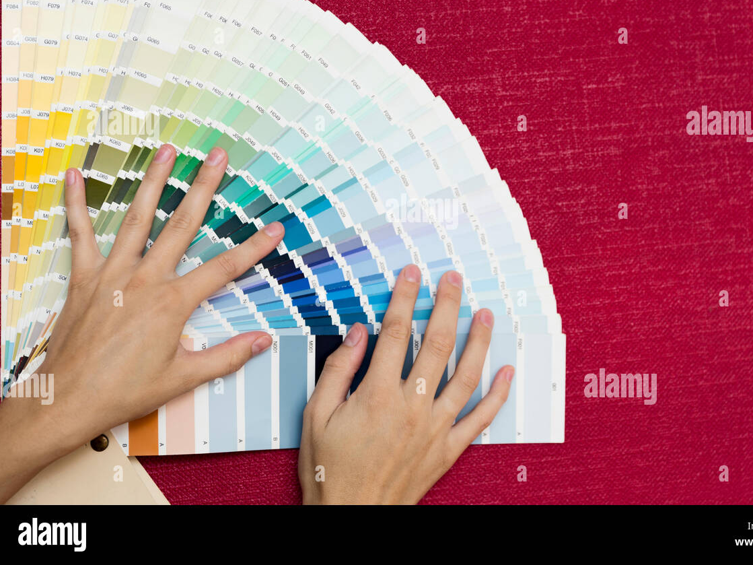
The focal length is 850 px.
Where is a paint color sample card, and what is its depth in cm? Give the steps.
Pixel: (281, 166)
Edges: (5, 26), (561, 381)
Span in the image = sqrt((561 - 5)**2 + (381 - 26)**2) = 660 px
Real span ~ 41.0 cm
Depth = focal length * real span / span in the image = 850 * 41.0 / 660 = 52.8 cm
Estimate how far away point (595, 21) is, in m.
0.570
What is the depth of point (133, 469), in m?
0.538
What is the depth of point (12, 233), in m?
0.532
